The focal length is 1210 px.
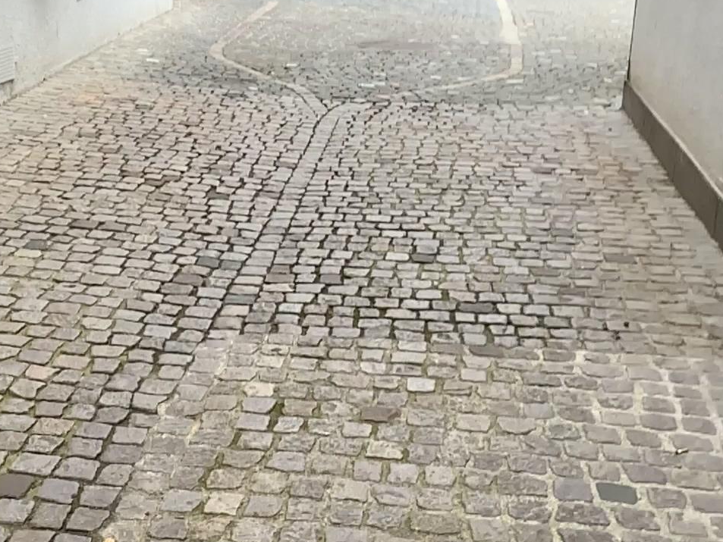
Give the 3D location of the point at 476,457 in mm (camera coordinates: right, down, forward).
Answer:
(272, 444, 2940)

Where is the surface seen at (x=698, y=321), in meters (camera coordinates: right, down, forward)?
(1.07, 0.16, 3.93)

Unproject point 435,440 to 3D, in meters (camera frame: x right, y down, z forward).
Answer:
(0.18, 0.42, 3.02)

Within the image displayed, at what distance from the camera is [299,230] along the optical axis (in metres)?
4.70

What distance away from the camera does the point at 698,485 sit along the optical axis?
113 inches

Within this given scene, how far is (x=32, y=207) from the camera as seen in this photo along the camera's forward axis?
15.5ft

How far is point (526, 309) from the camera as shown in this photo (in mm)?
3968

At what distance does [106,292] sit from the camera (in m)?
3.93

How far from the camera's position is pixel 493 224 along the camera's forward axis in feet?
15.9

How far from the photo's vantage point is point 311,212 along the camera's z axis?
16.2 ft

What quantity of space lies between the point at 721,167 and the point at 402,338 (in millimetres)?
1807

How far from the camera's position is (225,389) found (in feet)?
10.7

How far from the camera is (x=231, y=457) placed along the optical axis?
289 centimetres
